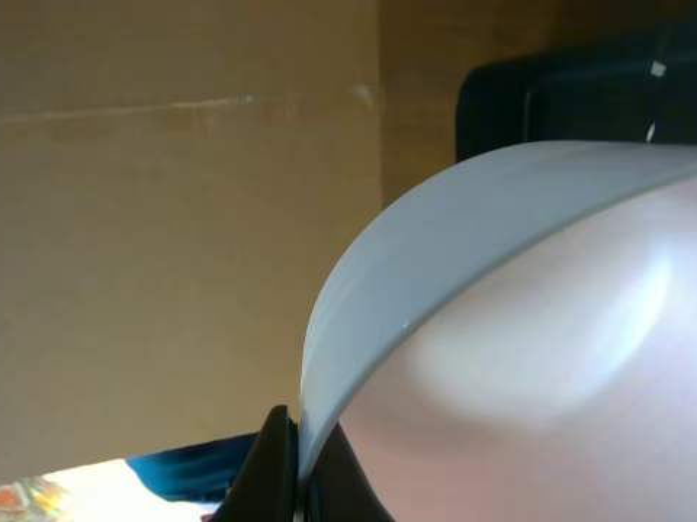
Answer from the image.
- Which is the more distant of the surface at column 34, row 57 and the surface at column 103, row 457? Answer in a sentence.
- Depth comparison of the surface at column 34, row 57 and the surface at column 103, row 457: the farther is the surface at column 103, row 457.
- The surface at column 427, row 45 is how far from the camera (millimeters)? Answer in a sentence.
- The scene depth at the surface at column 427, row 45 is 406mm.
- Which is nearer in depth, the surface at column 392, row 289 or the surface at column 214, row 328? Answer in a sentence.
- Weighing the surface at column 392, row 289 against the surface at column 214, row 328 for camera distance, the nearer is the surface at column 392, row 289.
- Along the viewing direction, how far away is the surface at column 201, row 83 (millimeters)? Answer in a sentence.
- The surface at column 201, row 83 appears at a camera distance of 458mm.
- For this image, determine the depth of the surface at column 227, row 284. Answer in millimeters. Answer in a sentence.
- Seen from the camera, the surface at column 227, row 284 lies at a depth of 525mm.
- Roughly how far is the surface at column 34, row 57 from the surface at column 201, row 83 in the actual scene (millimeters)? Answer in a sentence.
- The distance separating the surface at column 34, row 57 and the surface at column 201, row 83 is roughly 151mm.
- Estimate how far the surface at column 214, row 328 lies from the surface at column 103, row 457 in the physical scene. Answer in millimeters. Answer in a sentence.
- The distance separating the surface at column 103, row 457 and the surface at column 214, row 328 is roughly 208mm.
